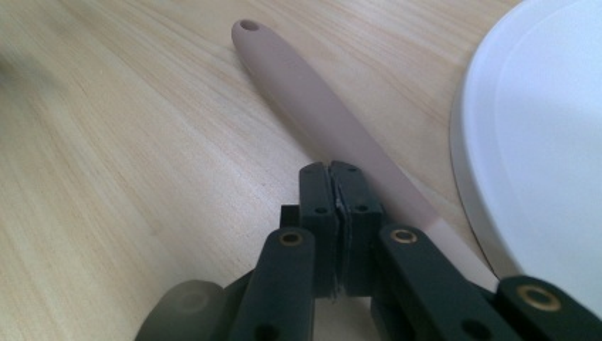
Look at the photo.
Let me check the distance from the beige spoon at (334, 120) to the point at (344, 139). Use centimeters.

Around 0.9 cm.

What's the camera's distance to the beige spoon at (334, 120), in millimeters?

Around 103 mm.

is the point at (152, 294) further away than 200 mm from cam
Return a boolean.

False

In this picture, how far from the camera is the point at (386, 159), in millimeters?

Around 95 mm.

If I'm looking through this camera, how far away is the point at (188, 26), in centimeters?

Around 17.6 cm.

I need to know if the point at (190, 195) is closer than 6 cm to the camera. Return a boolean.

False

